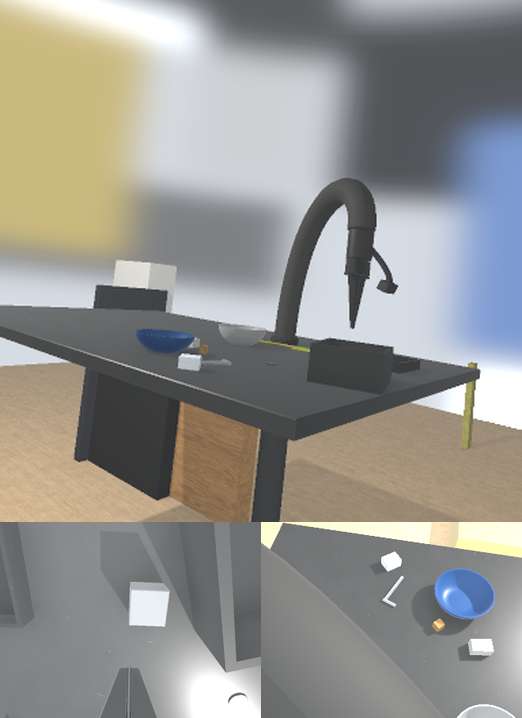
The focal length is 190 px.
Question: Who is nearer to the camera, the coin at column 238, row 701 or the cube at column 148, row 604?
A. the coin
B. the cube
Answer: B. the cube

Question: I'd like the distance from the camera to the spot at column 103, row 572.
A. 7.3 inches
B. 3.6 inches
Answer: A. 7.3 inches

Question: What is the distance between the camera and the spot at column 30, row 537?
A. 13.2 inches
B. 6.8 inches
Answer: B. 6.8 inches

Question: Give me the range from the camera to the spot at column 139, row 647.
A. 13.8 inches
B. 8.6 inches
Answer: B. 8.6 inches

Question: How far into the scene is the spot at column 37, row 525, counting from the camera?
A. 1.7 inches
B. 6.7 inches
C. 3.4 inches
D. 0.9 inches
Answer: B. 6.7 inches

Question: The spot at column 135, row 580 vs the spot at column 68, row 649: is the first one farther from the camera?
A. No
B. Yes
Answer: A. No

